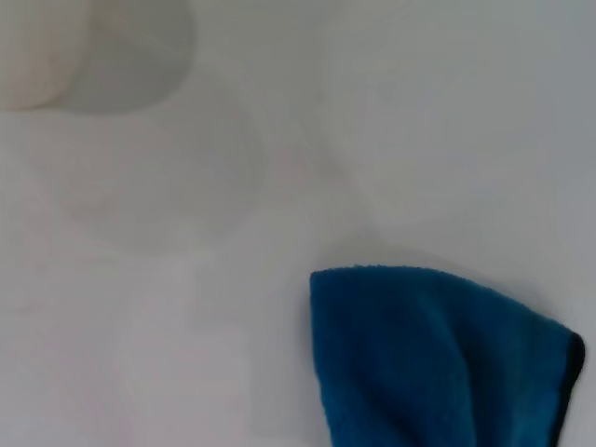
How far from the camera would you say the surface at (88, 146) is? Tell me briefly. Close to 211 mm.
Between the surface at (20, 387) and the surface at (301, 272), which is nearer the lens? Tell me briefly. The surface at (20, 387) is closest.
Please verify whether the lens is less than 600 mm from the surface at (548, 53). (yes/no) yes
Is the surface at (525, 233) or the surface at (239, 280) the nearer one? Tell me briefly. The surface at (239, 280), I think.
